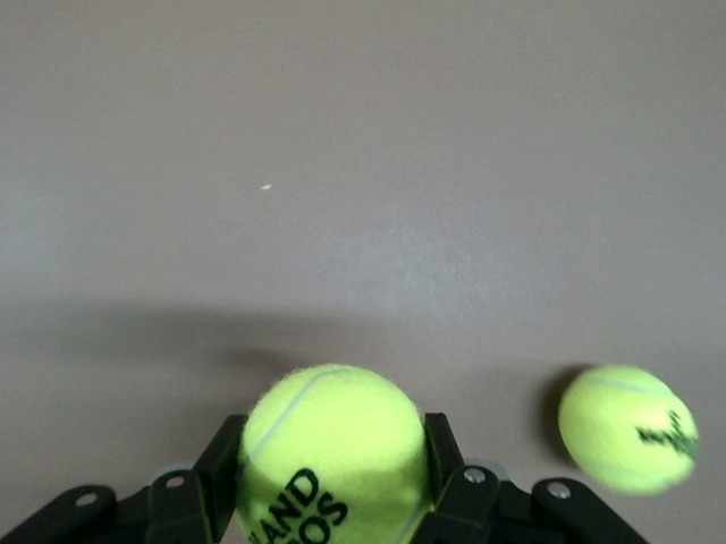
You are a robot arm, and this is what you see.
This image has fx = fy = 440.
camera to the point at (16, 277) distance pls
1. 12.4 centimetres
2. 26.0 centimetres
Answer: 2.
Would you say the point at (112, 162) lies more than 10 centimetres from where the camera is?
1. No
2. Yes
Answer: 2.
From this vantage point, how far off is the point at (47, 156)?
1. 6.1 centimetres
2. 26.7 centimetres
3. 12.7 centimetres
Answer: 2.
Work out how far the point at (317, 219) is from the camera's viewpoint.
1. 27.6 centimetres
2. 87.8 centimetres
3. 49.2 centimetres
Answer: 1.
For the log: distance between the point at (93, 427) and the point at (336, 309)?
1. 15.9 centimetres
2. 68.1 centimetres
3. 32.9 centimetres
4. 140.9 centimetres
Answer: 1.
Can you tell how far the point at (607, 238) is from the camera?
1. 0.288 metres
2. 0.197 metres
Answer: 1.
